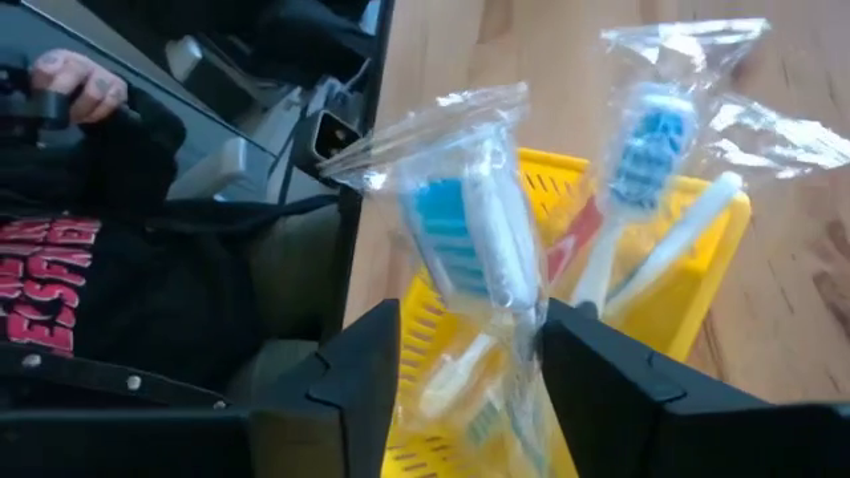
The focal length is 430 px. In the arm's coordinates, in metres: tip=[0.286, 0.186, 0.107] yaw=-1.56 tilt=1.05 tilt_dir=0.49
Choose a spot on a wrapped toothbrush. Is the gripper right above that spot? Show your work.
Wrapped toothbrush: pixel (468, 252)
Going straight down, the gripper lands at: (474, 310)
Offset right in the picture ≈ 0.006 m
Offset up in the picture ≈ 0.010 m
Picture right, in the arm's axes = (cos(yaw), sin(yaw)) = (cos(-1.56), sin(-1.56)) = (0.011, -1.000)
Picture up, in the arm's axes = (-sin(yaw), cos(yaw)) = (1.000, 0.011)
Move = offset right × picture right + offset up × picture up = 0.006 × (0.011, -1.000) + 0.010 × (1.000, 0.011) = (0.010, -0.006) m
Target = tip + move = (0.286, 0.186) + (0.010, -0.006) = (0.296, 0.180) m
Length of the move = √(0.010² + (-0.006)²) = 0.012 m
Lined up (within 0.02 m)? 0.012 < 0.02, so yes
